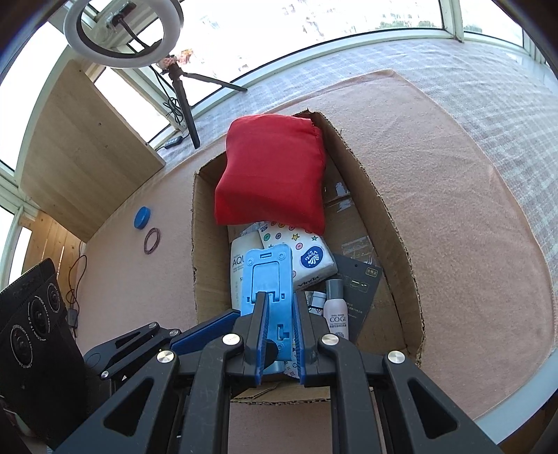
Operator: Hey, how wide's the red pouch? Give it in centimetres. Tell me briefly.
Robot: Roughly 9.0 cm.
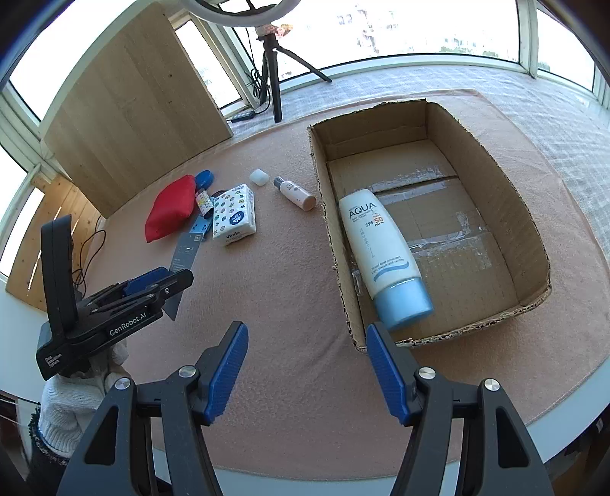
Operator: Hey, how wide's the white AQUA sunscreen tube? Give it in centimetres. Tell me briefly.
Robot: Roughly 4.5 cm.
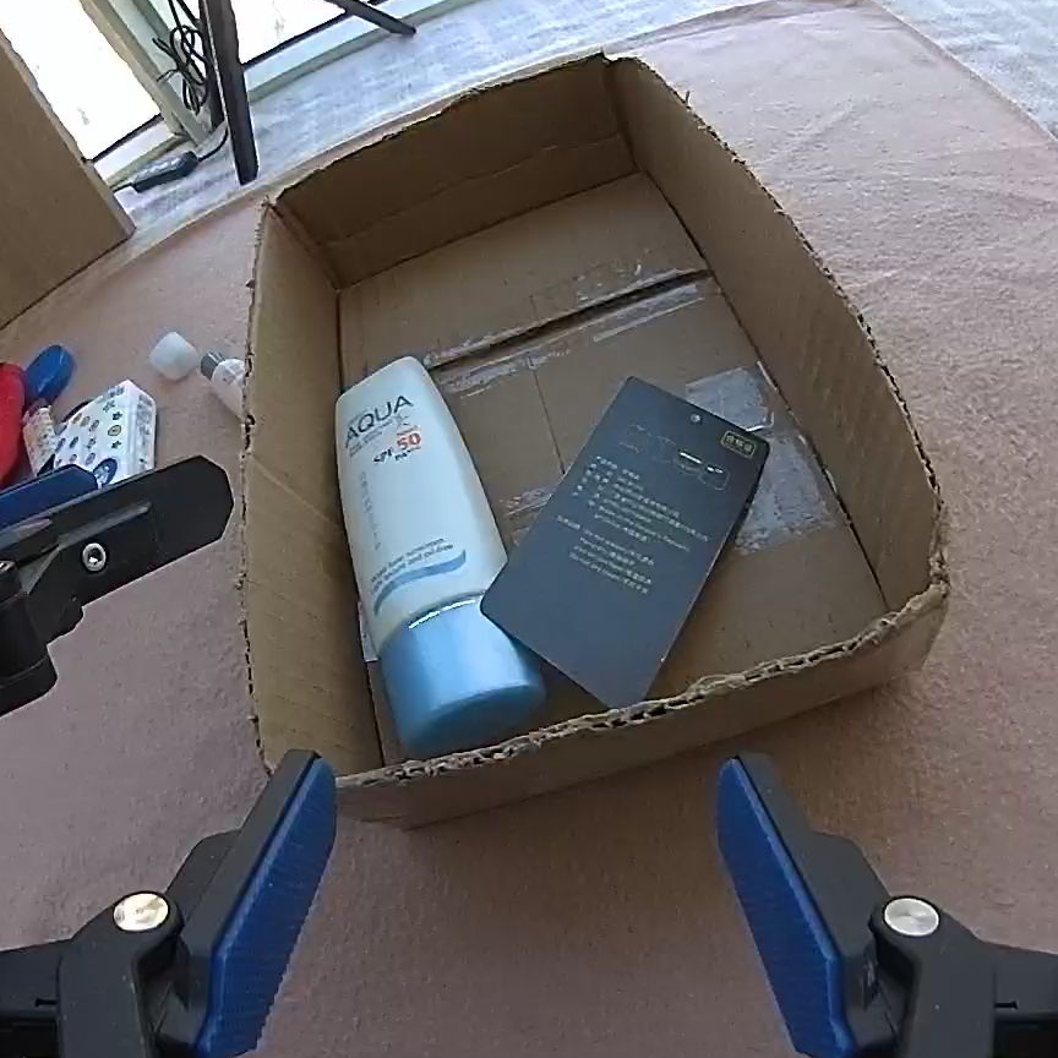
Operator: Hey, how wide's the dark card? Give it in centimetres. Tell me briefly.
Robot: Roughly 4.9 cm.
